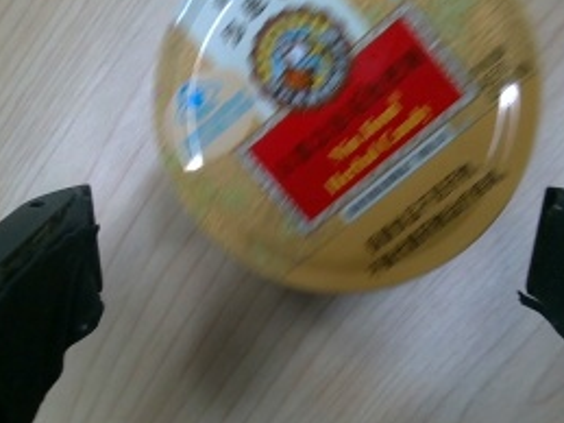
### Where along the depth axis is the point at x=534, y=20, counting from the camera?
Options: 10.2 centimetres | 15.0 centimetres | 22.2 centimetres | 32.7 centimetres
10.2 centimetres

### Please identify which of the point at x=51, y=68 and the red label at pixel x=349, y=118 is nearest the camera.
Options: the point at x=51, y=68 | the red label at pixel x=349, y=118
the red label at pixel x=349, y=118

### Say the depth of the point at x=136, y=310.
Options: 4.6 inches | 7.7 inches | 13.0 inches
4.6 inches

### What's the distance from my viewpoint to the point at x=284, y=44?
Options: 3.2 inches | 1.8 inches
3.2 inches

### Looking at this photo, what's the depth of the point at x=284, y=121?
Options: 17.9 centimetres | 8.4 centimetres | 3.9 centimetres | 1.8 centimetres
8.4 centimetres

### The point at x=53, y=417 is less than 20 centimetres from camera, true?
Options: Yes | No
Yes

